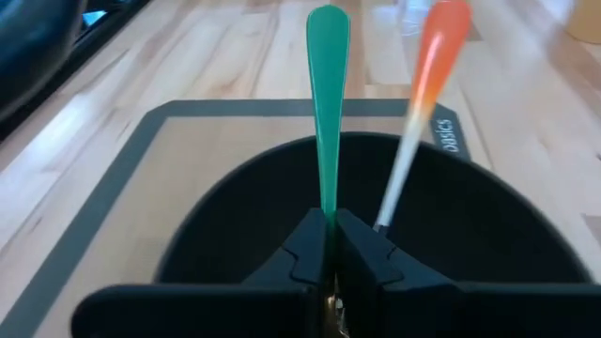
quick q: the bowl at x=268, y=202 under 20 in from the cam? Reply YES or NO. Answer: YES
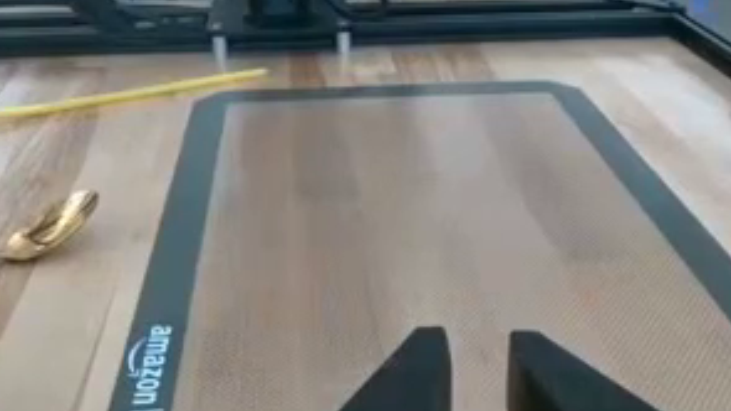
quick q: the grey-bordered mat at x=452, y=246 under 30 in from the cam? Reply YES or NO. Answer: YES
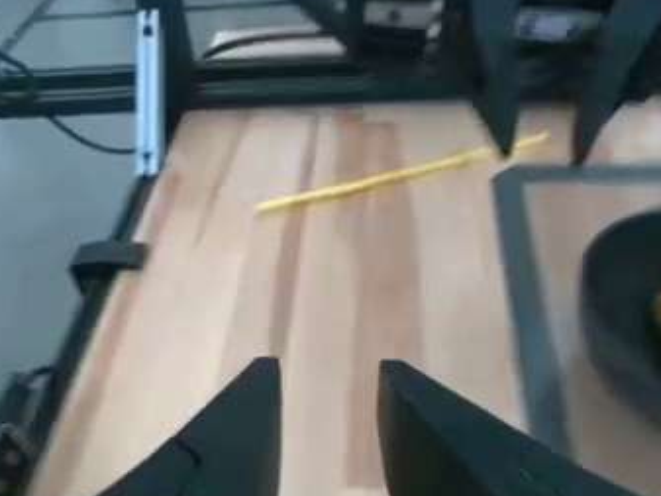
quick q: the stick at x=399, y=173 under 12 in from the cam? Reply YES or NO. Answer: NO
